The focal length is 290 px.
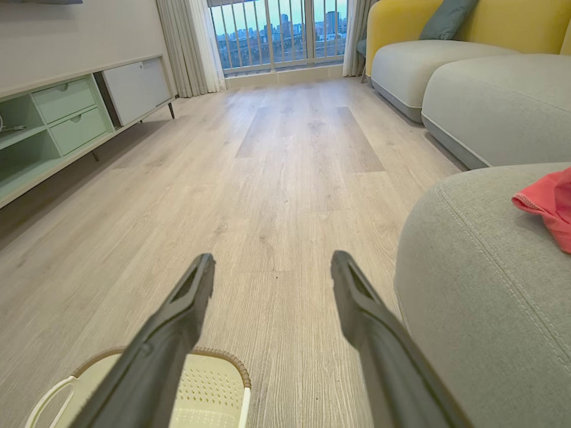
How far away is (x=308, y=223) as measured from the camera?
3.439 feet

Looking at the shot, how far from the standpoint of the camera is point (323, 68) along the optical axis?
3.61m

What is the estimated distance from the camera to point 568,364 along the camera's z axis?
0.23m

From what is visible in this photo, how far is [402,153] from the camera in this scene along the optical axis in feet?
4.83

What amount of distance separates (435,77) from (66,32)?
7.219 ft

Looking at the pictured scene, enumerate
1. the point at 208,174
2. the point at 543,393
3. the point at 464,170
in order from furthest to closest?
the point at 208,174 > the point at 464,170 > the point at 543,393

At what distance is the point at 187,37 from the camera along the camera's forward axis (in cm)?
330.4

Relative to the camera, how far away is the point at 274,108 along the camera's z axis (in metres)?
2.57

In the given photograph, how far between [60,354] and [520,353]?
0.88 metres

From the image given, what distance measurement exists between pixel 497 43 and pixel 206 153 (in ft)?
6.27

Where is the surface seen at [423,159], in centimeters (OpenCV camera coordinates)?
(62.9, -24.7, 138.5)

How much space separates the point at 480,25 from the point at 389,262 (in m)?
2.10

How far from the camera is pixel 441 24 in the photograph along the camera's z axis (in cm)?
223.2

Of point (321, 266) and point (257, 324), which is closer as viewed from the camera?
point (257, 324)

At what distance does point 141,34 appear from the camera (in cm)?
275.6

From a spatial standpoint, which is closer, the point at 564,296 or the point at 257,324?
the point at 564,296

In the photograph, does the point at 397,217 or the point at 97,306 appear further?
the point at 397,217

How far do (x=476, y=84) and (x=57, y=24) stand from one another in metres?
2.29

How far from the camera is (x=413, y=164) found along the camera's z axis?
1.35 m

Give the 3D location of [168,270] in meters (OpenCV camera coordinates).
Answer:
(-0.362, 0.178, 0.904)

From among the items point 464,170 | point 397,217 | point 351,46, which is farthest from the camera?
point 351,46

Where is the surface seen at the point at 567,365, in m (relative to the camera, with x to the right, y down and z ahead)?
(0.221, 0.119, 0.233)

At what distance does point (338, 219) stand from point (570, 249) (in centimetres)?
76.1
